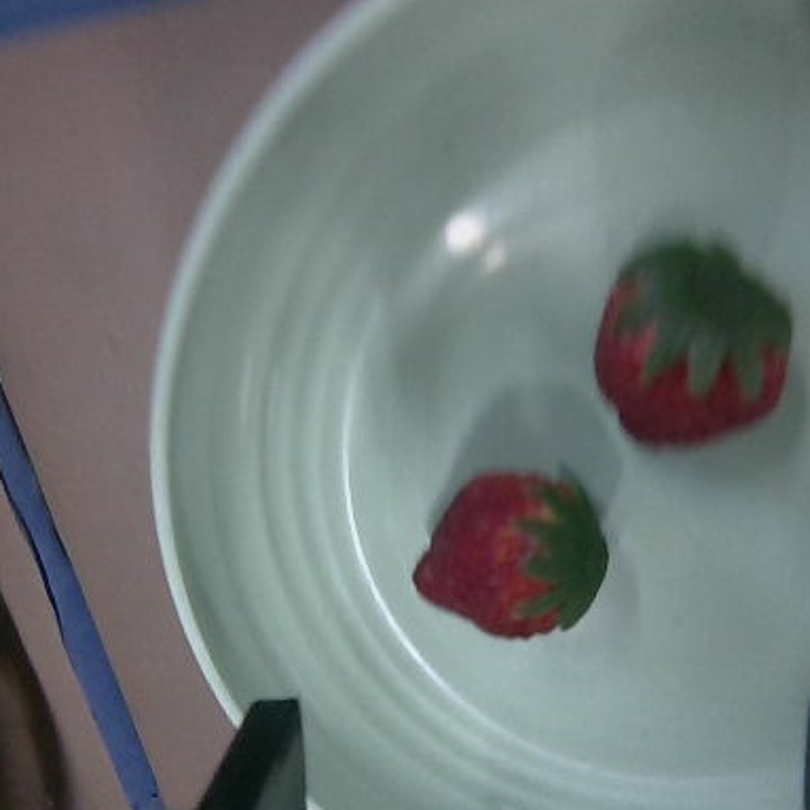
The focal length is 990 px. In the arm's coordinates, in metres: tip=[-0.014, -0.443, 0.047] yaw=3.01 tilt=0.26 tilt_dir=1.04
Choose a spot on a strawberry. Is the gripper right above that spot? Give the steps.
Strawberry: at (517, 559)
Where the gripper would land: (565, 622)
Offset right in the image ≈ -0.009 m
Offset up in the image ≈ 0.015 m
Image right, in the arm's axes = (cos(yaw), sin(yaw)) = (cos(3.01), sin(3.01)) = (-0.991, 0.131)
Image up, in the arm's axes = (-sin(yaw), cos(yaw)) = (-0.131, -0.991)
Move = offset right * image right + offset up * image up = -0.009 * (-0.991, 0.131) + 0.015 * (-0.131, -0.991) = (0.007, -0.016) m
New position = tip + move = (-0.014, -0.443) + (0.007, -0.016) = (-0.007, -0.459) m
Length of the move = sqrt(0.007^2 + (-0.016)^2) = 0.017 m
Lined up (within 0.02 m)? 0.017 < 0.02, so yes
